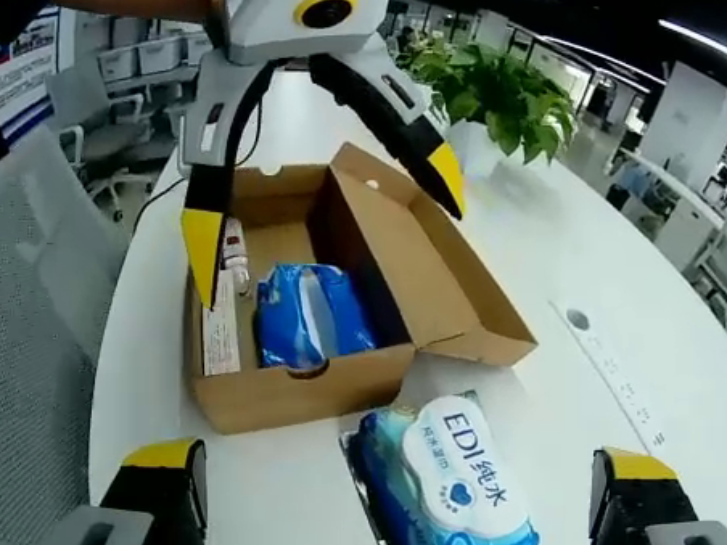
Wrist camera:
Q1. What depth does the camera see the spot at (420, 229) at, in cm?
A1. about 46.9 cm

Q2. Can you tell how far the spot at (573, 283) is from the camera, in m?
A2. about 0.478 m

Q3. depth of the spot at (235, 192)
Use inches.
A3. about 15.9 in

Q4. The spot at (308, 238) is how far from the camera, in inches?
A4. about 17.5 in

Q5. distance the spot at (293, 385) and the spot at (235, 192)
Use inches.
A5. about 11.2 in

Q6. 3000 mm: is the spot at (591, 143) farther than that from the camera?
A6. yes

